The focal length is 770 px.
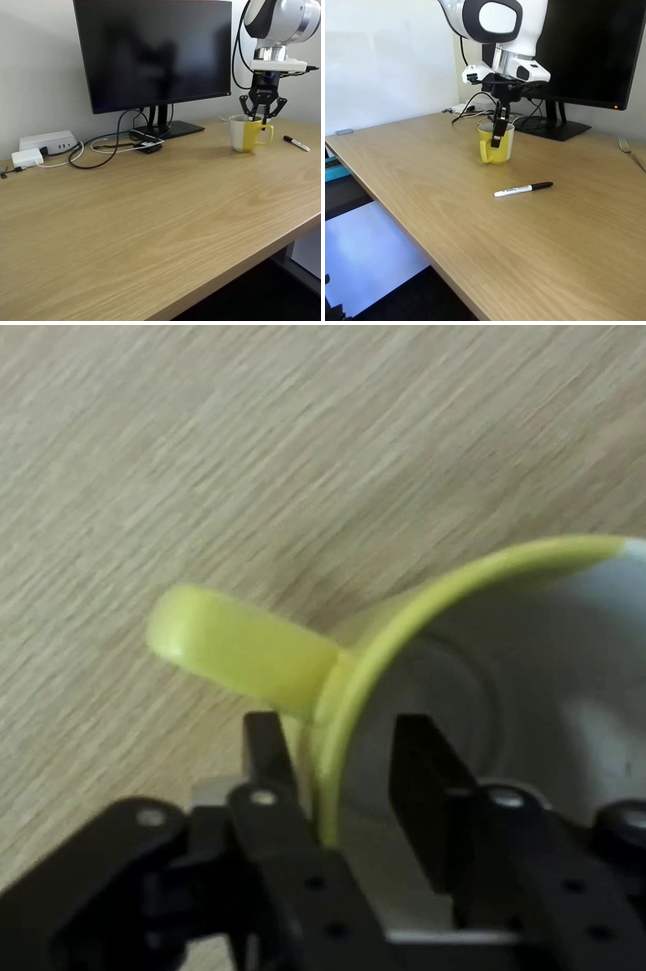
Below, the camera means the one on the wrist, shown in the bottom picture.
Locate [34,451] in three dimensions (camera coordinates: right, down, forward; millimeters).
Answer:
(-80, -55, 206)

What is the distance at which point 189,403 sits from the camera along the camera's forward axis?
0.21 metres

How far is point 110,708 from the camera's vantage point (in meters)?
0.22

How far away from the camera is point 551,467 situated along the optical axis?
0.798 ft

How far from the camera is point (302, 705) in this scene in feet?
0.53

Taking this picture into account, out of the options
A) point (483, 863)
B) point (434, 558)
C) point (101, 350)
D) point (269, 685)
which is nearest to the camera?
point (483, 863)

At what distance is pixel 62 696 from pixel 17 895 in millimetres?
125

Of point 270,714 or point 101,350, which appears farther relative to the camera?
point 101,350

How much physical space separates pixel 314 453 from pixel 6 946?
17.1cm

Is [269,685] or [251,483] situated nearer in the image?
[269,685]

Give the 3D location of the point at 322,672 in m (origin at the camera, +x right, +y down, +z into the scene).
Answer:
(0.000, 0.005, 0.162)

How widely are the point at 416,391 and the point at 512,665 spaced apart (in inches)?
3.29

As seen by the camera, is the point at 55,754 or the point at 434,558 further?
the point at 434,558

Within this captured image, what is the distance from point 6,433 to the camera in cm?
20.4

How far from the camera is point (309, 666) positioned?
0.529ft

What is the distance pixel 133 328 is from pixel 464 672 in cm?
13.5

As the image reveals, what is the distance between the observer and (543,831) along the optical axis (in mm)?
121

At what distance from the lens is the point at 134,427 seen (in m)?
0.21

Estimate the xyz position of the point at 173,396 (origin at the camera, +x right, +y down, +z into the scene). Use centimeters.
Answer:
(-4.2, -7.1, 21.4)

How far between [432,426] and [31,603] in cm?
12.7

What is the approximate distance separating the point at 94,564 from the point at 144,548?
15 mm

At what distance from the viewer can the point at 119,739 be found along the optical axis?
21.8 centimetres

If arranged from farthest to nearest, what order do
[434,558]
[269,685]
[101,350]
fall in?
1. [434,558]
2. [101,350]
3. [269,685]
